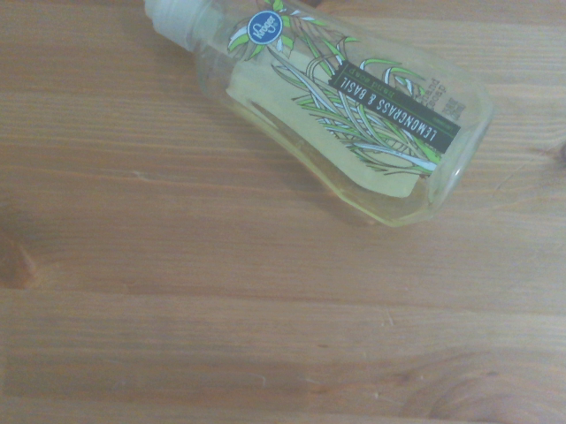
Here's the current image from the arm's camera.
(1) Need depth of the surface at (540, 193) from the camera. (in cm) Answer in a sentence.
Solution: The camera is separated from the surface at (540, 193) by 24.1 centimeters.
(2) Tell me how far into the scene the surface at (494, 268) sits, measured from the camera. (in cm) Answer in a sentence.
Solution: The z-distance from the camera to the surface at (494, 268) is 23.6 centimeters.
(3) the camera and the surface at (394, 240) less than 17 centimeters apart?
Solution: No.
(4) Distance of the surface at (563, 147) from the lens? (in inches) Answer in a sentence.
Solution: The distance from the camera to the surface at (563, 147) is 9.6 inches.
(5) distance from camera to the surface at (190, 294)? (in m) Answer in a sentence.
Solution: Measured from the camera, the surface at (190, 294) is 0.236 meters away.
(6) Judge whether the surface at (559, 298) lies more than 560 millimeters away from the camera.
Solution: No.
